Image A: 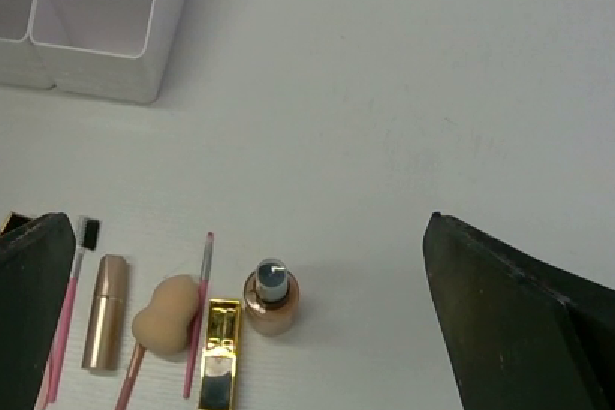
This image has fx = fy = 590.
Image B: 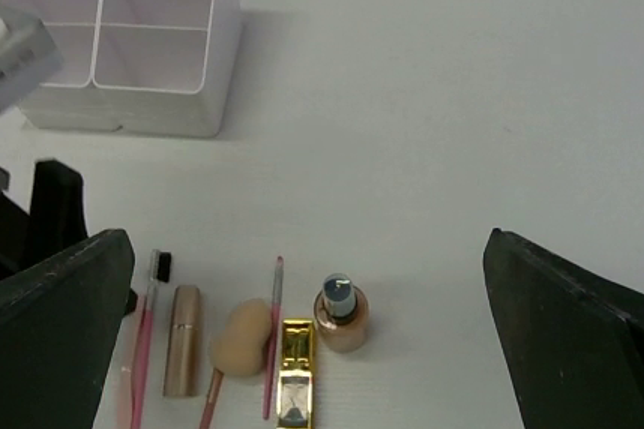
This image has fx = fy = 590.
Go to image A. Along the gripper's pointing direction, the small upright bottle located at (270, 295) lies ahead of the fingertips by 0.079 meters.
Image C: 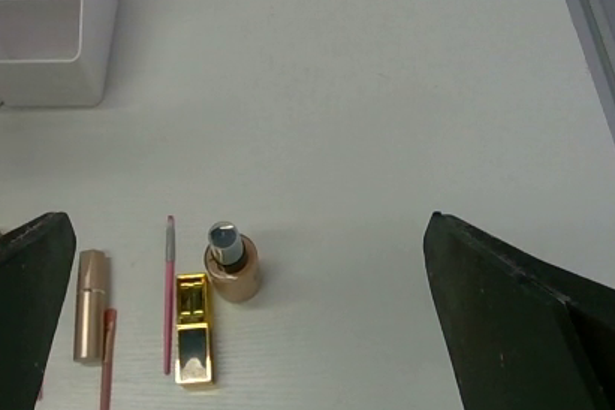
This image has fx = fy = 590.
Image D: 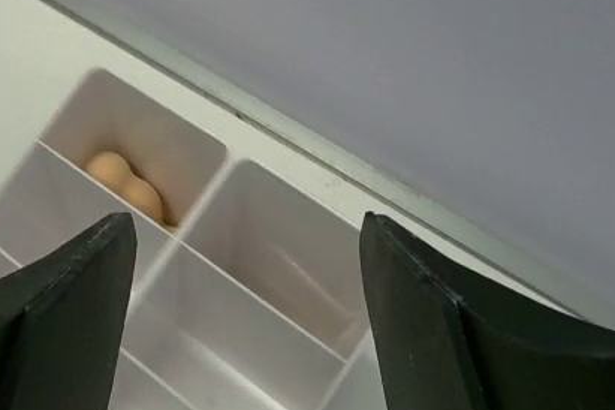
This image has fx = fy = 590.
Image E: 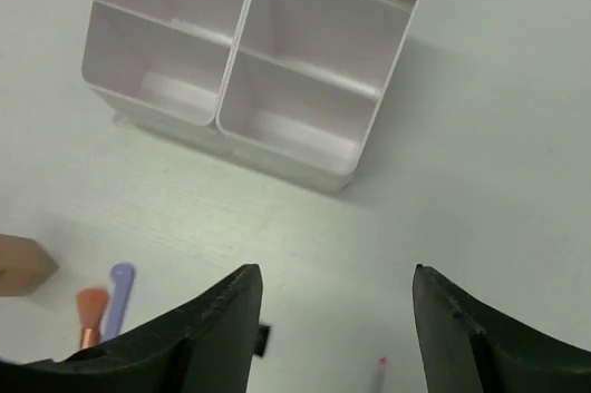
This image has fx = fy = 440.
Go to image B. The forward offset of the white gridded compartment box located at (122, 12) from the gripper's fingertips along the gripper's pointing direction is 0.349 meters.
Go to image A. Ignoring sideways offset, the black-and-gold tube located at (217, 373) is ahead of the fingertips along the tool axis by 0.057 meters.
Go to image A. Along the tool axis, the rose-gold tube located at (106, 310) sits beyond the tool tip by 0.099 meters.
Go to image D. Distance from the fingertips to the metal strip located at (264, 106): 0.370 meters.
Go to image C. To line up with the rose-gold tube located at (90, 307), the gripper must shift left.
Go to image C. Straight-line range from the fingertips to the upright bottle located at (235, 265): 0.239 meters.
